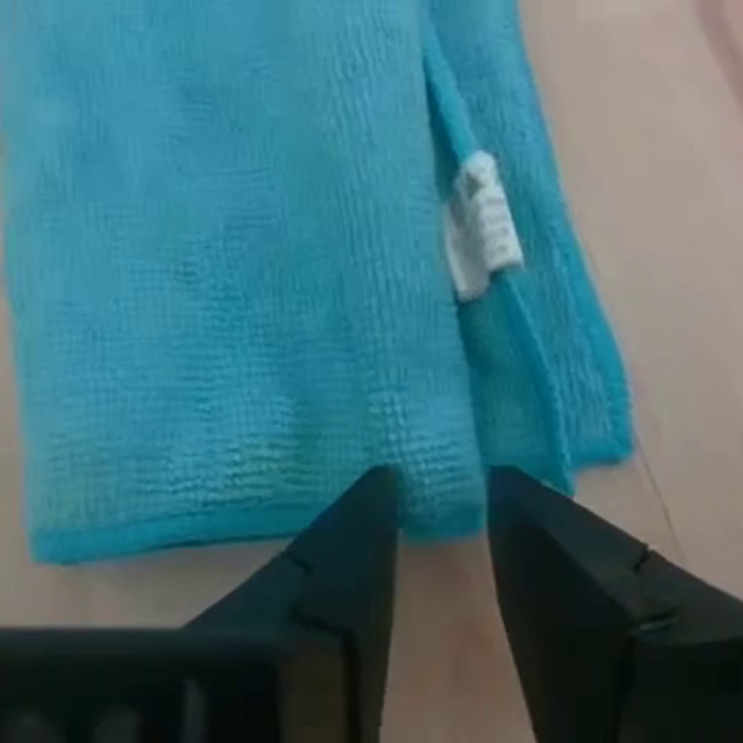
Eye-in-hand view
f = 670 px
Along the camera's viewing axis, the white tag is 123 mm out.
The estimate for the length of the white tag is 22 mm.
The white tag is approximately 12 mm in width.
